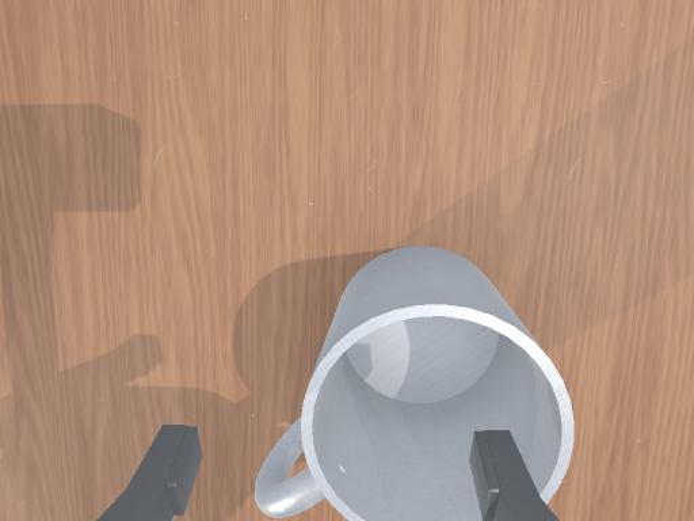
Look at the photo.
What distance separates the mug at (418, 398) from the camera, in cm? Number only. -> 21.7
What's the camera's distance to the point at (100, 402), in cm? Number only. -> 23.5
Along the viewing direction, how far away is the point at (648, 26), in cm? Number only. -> 18.5
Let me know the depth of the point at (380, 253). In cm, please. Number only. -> 21.0
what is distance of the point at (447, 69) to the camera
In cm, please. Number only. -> 19.4
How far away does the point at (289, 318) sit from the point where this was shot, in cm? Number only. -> 21.9
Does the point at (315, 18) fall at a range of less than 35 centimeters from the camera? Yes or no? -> Yes
